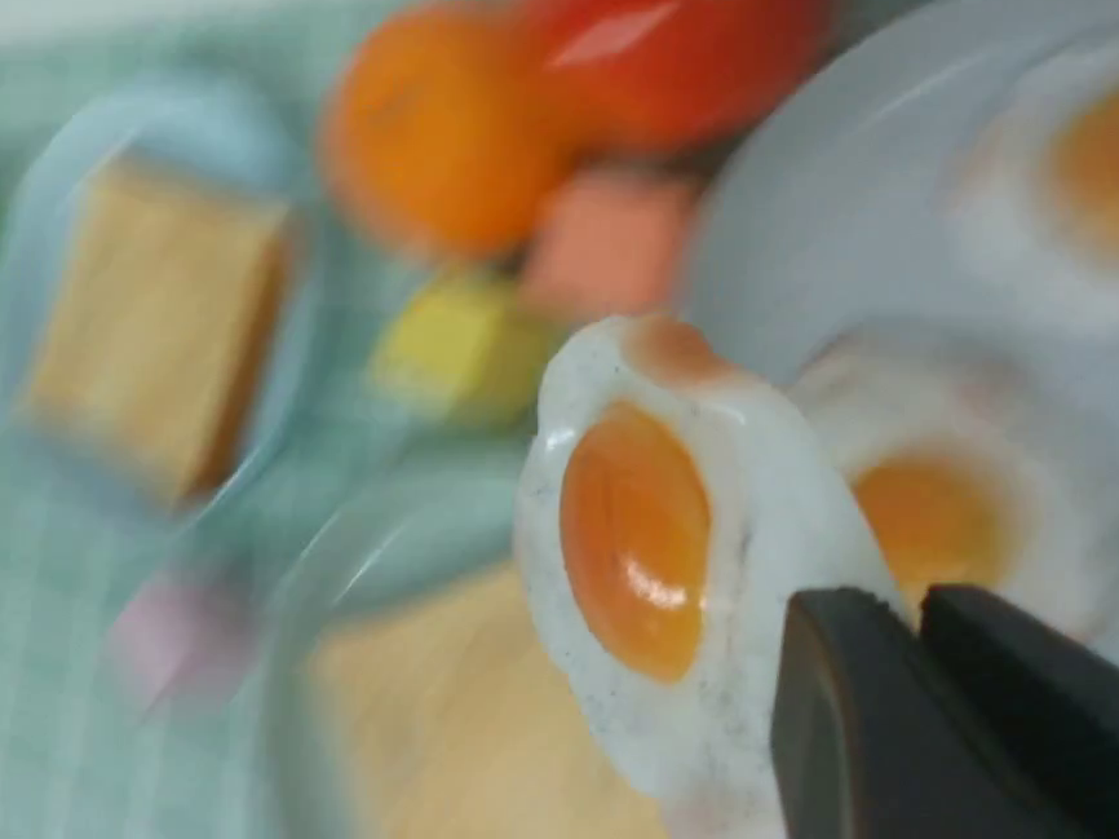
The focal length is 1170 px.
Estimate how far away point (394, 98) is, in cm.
33.2
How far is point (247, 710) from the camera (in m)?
0.430
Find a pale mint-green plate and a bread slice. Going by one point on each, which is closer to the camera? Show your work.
Pale mint-green plate: at (423, 530), depth ≈ 38.0 cm
Bread slice: at (176, 274), depth ≈ 44.4 cm
Compare the depths: 38.0 < 44.4
Answer: pale mint-green plate
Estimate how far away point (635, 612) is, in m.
0.158
